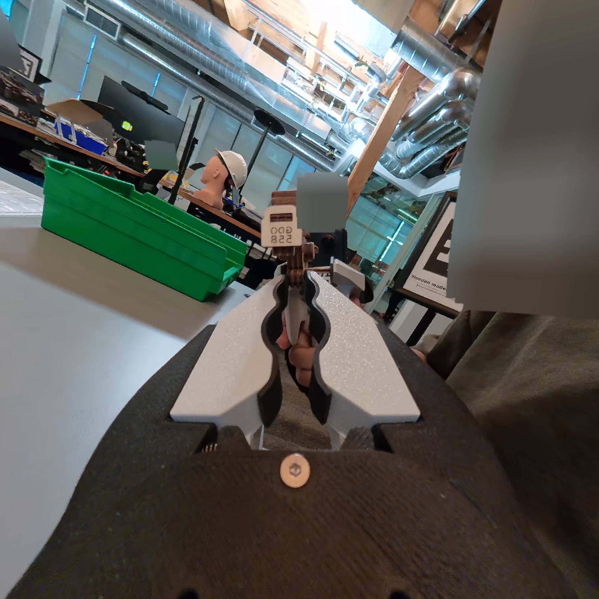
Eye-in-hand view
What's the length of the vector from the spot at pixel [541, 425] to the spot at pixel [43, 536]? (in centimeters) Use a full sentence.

From the spot at pixel [541, 425] to the spot at pixel [43, 536] it is 29.4 cm.

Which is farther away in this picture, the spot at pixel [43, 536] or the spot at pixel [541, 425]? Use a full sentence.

When the spot at pixel [43, 536] and the spot at pixel [541, 425] are compared by camera distance, the farther is the spot at pixel [541, 425].

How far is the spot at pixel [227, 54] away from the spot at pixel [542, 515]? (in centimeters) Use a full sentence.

The distance of the spot at pixel [227, 54] from the spot at pixel [542, 515] is about 551.1 cm.

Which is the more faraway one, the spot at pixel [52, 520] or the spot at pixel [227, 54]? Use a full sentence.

Comparing the spot at pixel [227, 54] and the spot at pixel [52, 520], the more distant object is the spot at pixel [227, 54].

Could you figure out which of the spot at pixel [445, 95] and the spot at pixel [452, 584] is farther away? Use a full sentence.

Of the spot at pixel [445, 95] and the spot at pixel [452, 584], the more remote from the camera is the spot at pixel [445, 95].

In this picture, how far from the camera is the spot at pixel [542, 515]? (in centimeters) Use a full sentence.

Seen from the camera, the spot at pixel [542, 515] lies at a depth of 15.9 cm.

